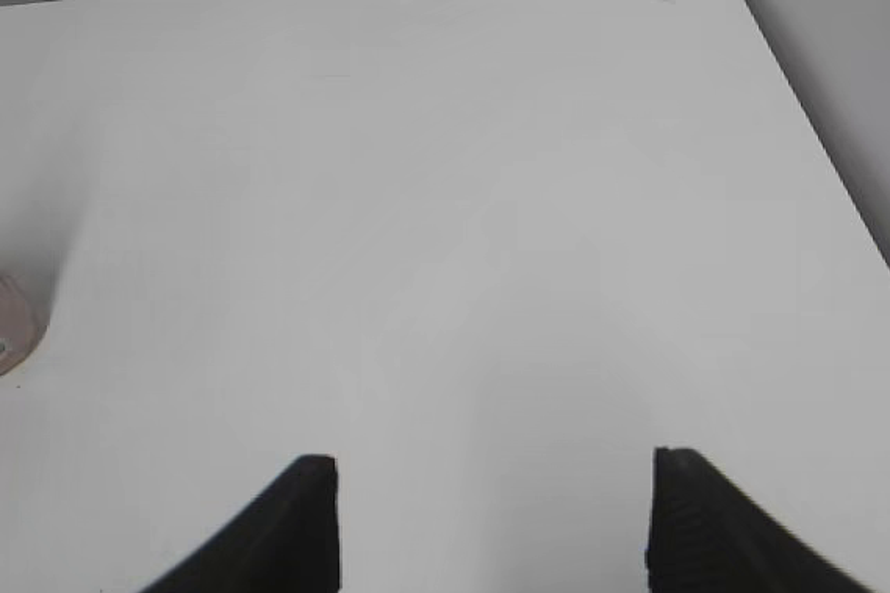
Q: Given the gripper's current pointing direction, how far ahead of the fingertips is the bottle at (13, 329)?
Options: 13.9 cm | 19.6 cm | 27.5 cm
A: 27.5 cm
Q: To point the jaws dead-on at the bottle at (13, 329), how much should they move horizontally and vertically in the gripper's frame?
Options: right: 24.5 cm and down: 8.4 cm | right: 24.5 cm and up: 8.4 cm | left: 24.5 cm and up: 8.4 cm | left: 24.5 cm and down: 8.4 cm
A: left: 24.5 cm and down: 8.4 cm
